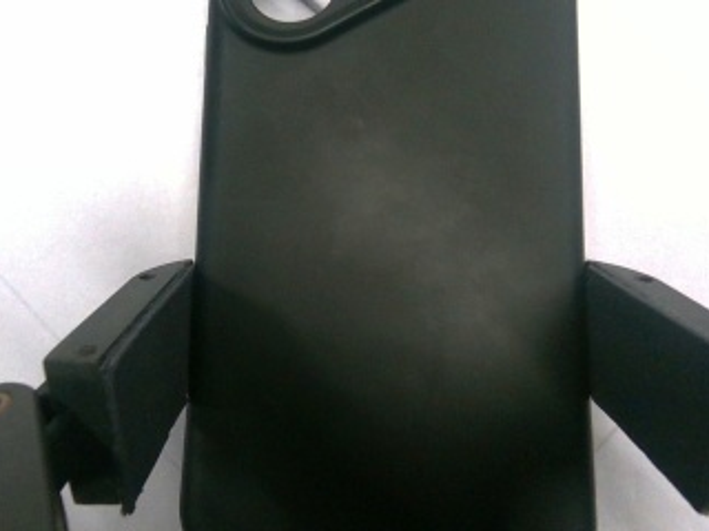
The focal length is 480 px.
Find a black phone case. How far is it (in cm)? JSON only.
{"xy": [388, 414], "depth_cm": 8.0}
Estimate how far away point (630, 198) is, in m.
0.104
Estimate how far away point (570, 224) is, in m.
0.082
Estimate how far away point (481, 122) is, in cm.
8.3
